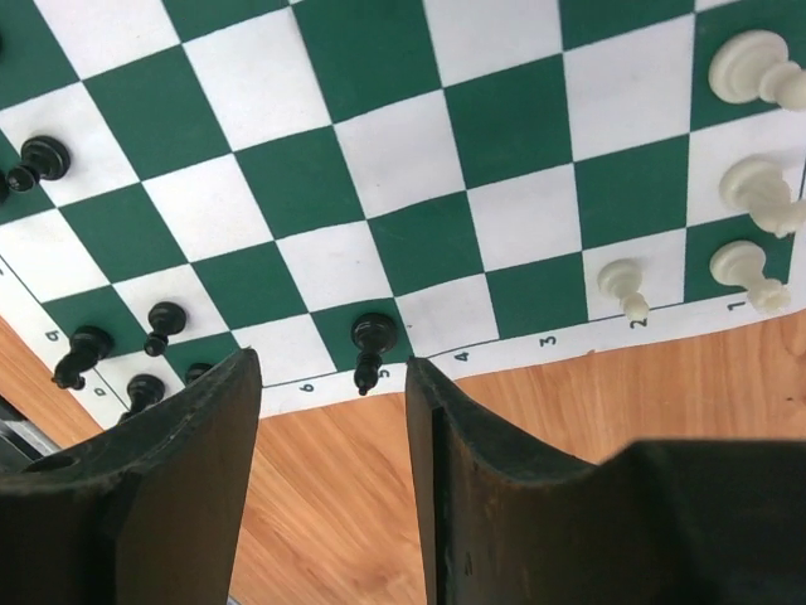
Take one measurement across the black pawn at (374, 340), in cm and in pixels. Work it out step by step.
Actual span ≈ 3.1 cm
Endpoints: (374, 313), (374, 387)
Span in the image = 387 - 313 = 74 px
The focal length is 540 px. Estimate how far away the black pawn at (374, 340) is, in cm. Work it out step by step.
Depth = focal length × actual span / span in the image = 540 × 3.1 / 74 = 22.6 cm
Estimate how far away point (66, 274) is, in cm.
22.2
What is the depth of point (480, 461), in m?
0.073
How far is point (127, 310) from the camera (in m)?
0.233
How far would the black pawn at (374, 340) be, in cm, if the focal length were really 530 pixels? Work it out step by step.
Depth = focal length × actual span / span in the image = 530 × 3.1 / 74 = 22.2 cm
